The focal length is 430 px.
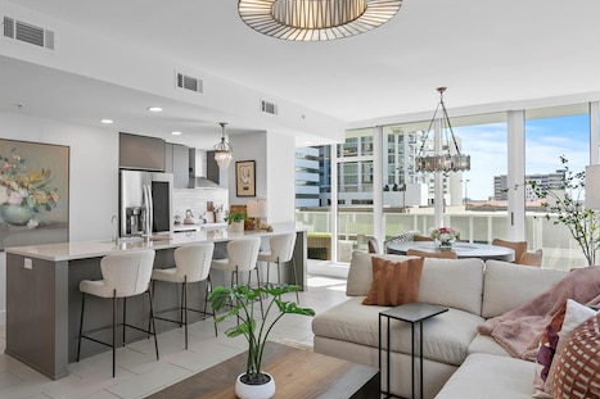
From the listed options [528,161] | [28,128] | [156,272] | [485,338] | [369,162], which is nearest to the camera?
[485,338]

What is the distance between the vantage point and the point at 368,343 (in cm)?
309

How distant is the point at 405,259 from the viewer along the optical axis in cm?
364

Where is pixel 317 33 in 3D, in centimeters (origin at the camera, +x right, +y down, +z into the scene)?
(9, -89, 230)

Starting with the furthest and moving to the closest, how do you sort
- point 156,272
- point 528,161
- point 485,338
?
point 528,161
point 156,272
point 485,338

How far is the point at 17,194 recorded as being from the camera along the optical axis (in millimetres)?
4589

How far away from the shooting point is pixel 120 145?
5.88 metres

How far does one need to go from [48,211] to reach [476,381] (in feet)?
15.7

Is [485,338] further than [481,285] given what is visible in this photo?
No

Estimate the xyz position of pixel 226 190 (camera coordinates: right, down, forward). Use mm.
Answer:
(-1449, -178, 8296)

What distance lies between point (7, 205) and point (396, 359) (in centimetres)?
431

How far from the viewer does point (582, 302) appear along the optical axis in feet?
8.76

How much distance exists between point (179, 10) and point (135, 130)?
3072 mm

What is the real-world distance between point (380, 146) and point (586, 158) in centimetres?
293

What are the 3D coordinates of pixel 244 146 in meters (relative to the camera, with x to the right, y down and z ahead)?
(-0.86, -0.81, 6.50)

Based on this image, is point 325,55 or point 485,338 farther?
point 325,55

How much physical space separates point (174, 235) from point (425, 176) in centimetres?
436

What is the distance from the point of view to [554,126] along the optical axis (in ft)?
20.9

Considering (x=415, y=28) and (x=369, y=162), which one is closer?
(x=415, y=28)

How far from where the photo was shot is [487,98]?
6.16 meters

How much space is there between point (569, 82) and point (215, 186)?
5571 mm

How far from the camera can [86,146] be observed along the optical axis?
5374 millimetres

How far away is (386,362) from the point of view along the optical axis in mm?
2968
